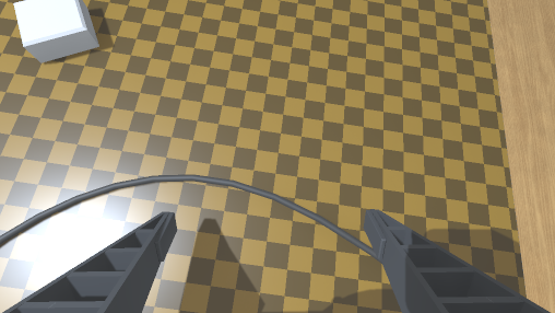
### How far must the end effector move forward until its tips are level with the block at [55, 25]?
a: 16.4 cm b: 35.5 cm c: 7.6 cm
c

### Is the separation between the point at [149, 195] and the tool tip below 20 cm?
a: Yes b: No
a

### What is the projected distance from the fingertips to the point at [284, 87] along the approach direction?
a: 12.1 cm b: 7.9 cm c: 5.2 cm d: 3.4 cm
b

### Where does the block at [55, 25] sit laterally compared with the fingertips?
a: 12.5 cm to the left b: 12.5 cm to the right
a

### How far apart sideways are the gripper tips and the point at [284, 87], and in what direction? Report lengths in centimetres.
1.0 cm to the right

